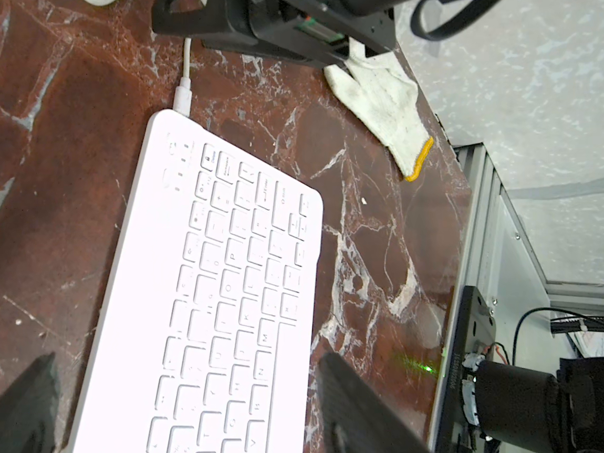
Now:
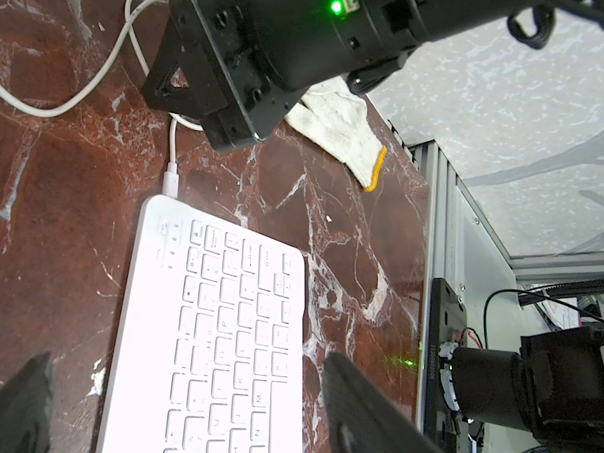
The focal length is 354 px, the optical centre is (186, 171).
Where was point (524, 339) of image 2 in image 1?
[564, 362]
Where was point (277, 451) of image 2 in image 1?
[284, 427]
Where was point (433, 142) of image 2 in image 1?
[480, 146]
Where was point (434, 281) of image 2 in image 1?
[466, 288]
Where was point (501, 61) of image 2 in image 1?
[576, 60]
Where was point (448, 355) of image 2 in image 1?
[473, 366]
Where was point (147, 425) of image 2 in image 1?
[152, 372]
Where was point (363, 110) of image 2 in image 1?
[413, 95]
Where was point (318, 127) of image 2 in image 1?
[364, 103]
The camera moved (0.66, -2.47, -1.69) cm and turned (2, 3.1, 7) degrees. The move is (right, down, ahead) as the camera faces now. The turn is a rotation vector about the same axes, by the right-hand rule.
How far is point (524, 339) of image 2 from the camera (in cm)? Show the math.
Match in image 1: (564, 362)
Lens distortion: small, but non-square pixels can throw off triangulation
Depth ≈ 33.8 cm
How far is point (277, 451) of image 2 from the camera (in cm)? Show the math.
Match in image 1: (284, 427)
Lens distortion: small, but non-square pixels can throw off triangulation
Depth ≈ 22.8 cm
